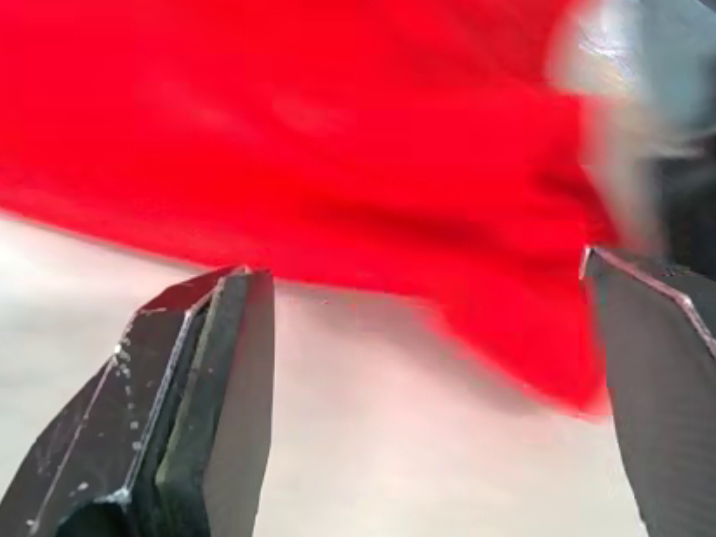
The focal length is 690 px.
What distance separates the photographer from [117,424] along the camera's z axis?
0.063 metres

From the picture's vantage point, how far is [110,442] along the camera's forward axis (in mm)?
61

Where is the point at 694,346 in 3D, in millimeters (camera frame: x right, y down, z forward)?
(35, 8, 71)

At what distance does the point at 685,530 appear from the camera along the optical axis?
0.073 m

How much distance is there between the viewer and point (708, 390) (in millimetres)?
68

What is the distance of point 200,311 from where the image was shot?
7.6cm

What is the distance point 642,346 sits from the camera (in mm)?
83

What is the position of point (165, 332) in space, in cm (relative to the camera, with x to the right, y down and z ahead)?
(-2.0, 0.7, 7.3)

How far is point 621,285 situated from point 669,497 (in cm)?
2.7

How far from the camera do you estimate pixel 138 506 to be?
0.191 ft

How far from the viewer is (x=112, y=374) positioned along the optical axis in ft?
0.223

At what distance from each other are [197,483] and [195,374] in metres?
0.012

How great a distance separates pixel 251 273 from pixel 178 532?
1.23 inches

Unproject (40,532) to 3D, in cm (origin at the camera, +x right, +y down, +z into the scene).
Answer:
(-2.6, 2.1, 5.5)

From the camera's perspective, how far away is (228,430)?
0.068 metres
